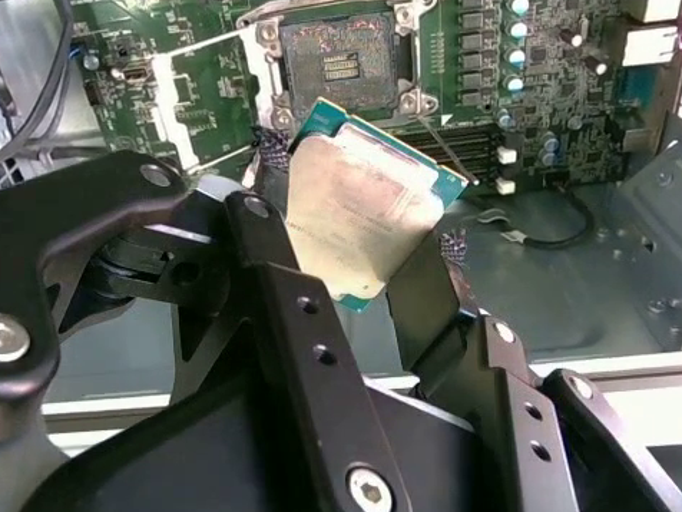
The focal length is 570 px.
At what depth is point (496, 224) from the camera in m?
0.34

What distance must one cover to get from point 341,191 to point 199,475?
0.09m

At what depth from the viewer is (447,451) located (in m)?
0.08

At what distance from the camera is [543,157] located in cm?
33.4

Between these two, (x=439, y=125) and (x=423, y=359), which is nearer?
(x=423, y=359)

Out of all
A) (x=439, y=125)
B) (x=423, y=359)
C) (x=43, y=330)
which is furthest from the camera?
(x=439, y=125)

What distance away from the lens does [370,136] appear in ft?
0.46

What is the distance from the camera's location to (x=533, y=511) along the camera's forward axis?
0.231ft

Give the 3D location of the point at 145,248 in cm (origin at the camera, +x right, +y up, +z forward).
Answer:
(-3.5, 0.1, 10.1)

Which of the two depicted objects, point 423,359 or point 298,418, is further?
point 423,359

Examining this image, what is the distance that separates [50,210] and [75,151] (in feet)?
0.98

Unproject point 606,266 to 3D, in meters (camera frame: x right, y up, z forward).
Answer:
(0.133, -0.005, 0.291)

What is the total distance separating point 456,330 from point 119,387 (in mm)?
178

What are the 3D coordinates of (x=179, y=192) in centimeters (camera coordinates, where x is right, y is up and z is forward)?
(-2.9, 1.1, 10.1)

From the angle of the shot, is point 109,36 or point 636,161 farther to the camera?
point 636,161

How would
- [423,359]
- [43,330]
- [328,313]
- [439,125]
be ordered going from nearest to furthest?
[43,330], [328,313], [423,359], [439,125]

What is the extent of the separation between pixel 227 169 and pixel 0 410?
0.960ft

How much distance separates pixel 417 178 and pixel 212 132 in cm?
21.3

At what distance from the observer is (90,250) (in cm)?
8.7

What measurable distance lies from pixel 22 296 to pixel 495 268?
26.4 centimetres

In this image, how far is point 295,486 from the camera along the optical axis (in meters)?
0.06

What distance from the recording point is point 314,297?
0.288ft

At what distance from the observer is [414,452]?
0.08 m
